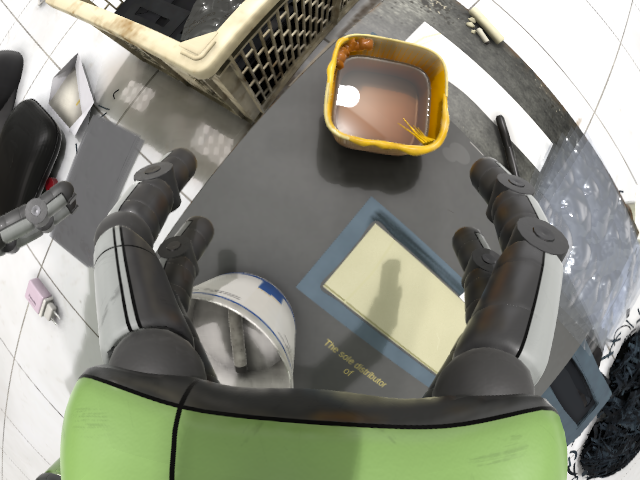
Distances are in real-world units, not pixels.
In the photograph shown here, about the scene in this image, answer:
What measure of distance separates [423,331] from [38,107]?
67.5 centimetres

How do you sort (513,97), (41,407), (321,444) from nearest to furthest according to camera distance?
(321,444) → (513,97) → (41,407)

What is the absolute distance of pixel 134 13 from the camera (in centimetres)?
26.2

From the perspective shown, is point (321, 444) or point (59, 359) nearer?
point (321, 444)

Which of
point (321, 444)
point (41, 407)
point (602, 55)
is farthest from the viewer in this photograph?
point (41, 407)

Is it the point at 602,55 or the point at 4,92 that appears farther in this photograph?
the point at 602,55

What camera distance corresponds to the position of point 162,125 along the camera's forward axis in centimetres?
38.9

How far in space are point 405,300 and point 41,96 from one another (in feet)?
2.347

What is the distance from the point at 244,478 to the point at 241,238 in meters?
0.245

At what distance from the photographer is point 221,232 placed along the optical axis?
259 millimetres

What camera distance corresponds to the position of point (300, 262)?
26.2cm

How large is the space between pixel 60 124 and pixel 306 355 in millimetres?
562

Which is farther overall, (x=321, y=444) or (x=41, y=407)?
(x=41, y=407)

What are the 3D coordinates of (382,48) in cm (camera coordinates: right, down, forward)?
(4.8, -14.8, 20.3)

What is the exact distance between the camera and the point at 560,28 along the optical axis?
0.370 m

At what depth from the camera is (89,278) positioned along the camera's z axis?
408mm

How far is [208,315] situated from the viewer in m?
0.264

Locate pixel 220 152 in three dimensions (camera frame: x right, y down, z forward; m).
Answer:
(-0.135, -0.119, 0.393)

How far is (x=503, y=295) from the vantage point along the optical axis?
0.054 meters

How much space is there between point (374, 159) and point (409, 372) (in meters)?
0.201

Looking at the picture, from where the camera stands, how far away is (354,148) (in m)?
0.245

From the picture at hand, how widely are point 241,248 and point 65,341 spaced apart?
47.7cm

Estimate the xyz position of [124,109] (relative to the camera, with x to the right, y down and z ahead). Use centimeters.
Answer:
(-30.7, -20.5, 38.6)
